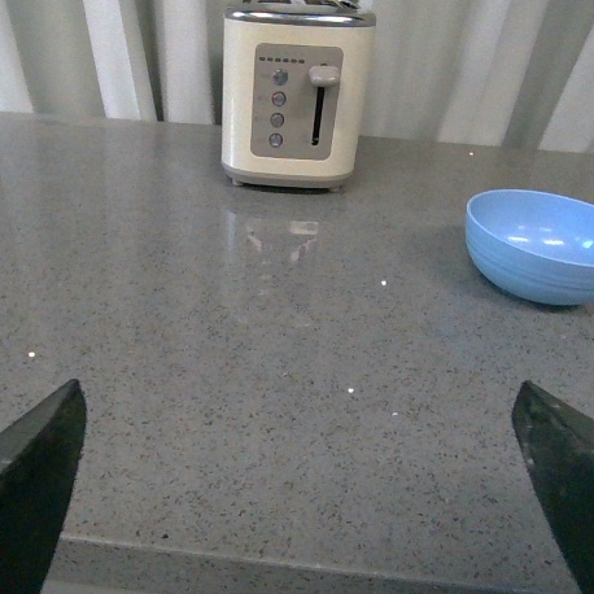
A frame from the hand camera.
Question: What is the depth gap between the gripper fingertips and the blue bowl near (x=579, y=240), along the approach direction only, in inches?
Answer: ~13in

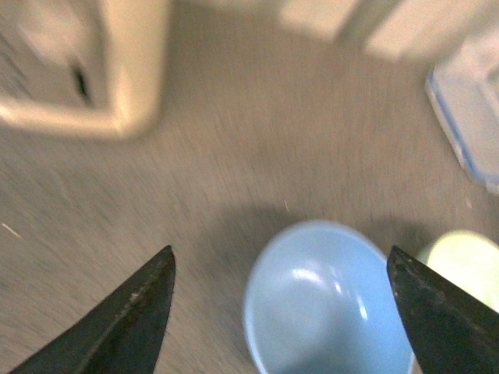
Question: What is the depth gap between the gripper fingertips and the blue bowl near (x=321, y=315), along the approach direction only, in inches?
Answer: ~5in

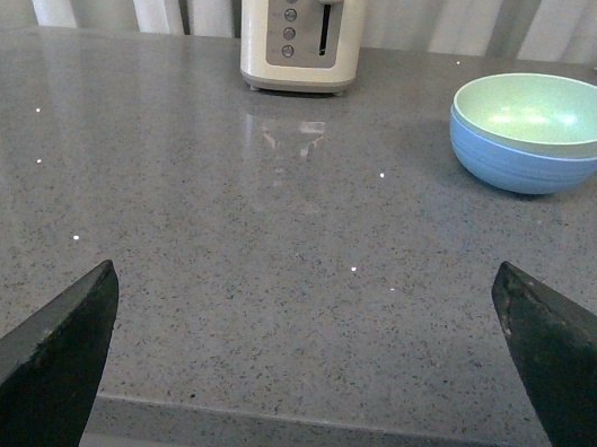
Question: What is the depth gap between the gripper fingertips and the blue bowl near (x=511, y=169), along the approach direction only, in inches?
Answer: ~10in

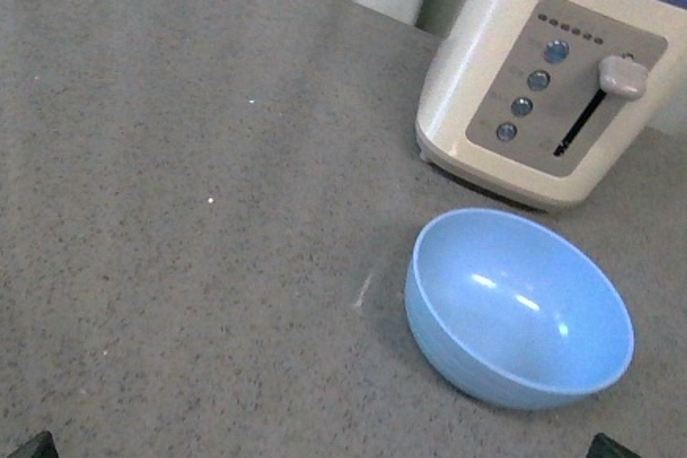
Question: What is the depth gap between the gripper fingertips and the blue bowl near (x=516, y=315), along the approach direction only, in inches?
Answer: ~11in

